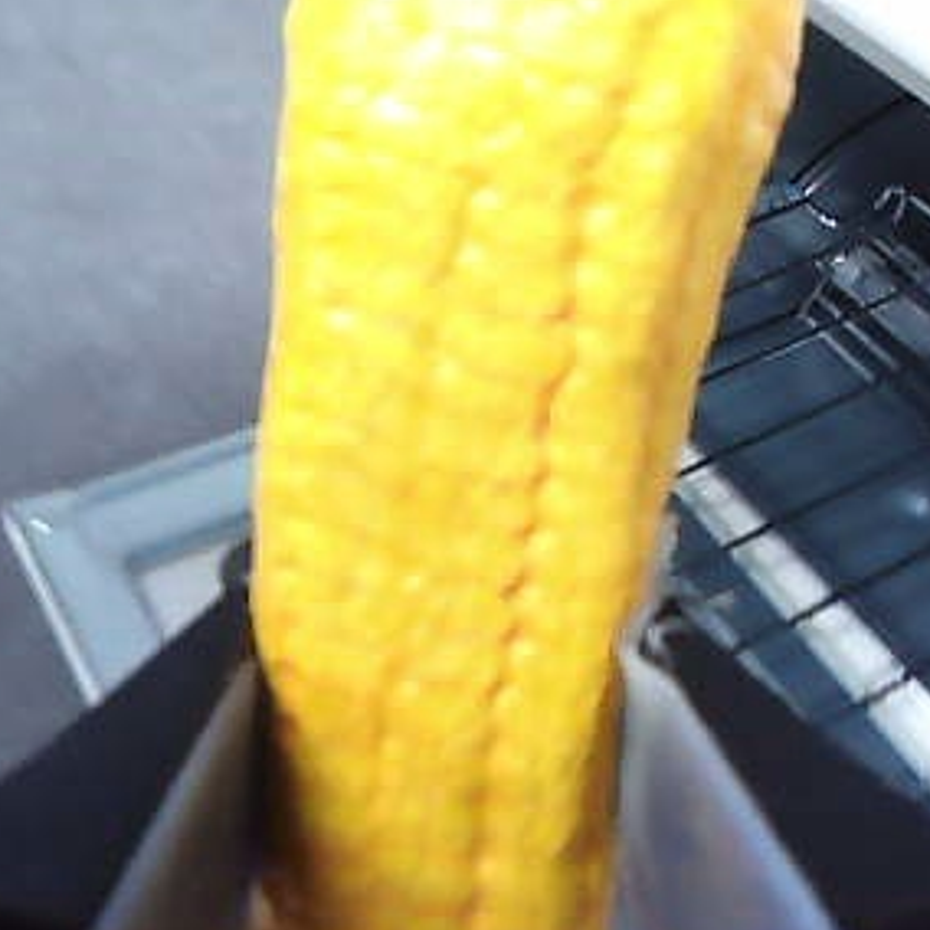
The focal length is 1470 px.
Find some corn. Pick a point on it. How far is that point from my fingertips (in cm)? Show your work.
Where the fingertips would meet: pixel (443, 620), depth ≈ 13.4 cm
Corn: pixel (545, 11), depth ≈ 9.4 cm
Ahead = object depth − fingertip depth = 9.4 − 13.4 = -4.0 cm
Right of the fingertips ≈ 0.7 cm
Down from the fingertips ≈ -4.7 cm
Distance = √(ahead² + right² + down²) = √((-4.0)² + 0.7² + (-4.7)²) = 6.2 cm
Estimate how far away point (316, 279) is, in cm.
10.3
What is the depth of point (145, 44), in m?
0.634
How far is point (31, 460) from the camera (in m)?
0.456
